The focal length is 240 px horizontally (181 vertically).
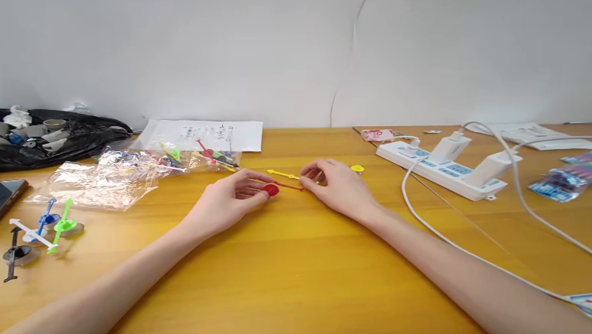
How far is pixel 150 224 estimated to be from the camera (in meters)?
0.295

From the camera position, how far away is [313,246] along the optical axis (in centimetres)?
28.5

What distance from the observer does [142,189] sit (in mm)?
344

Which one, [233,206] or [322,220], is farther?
[322,220]

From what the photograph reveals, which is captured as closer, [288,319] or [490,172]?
[288,319]

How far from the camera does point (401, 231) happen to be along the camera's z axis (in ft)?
0.905

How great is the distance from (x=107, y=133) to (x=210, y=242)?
0.386 metres

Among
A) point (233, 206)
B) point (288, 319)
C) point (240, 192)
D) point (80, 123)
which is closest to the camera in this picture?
point (288, 319)

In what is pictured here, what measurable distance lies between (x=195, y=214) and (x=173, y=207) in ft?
0.363

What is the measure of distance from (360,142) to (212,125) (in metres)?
0.360

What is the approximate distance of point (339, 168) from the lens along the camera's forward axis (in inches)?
14.48

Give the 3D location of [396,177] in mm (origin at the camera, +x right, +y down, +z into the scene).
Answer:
(176, 26, 455)

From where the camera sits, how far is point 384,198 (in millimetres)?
401

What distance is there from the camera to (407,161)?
49.2 cm

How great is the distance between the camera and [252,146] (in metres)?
0.516

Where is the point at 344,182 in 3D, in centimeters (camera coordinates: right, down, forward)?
(6.5, 3.0, 34.3)

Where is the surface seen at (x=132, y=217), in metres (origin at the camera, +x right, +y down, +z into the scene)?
(-0.226, 0.092, 0.300)

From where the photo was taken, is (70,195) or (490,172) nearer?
(70,195)

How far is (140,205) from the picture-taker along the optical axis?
32.3 centimetres

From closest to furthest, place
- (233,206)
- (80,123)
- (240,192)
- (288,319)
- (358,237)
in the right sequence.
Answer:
(288,319), (233,206), (358,237), (240,192), (80,123)

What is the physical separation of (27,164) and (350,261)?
1.858ft

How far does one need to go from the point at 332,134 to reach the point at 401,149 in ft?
0.613

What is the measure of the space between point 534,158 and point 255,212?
2.129ft
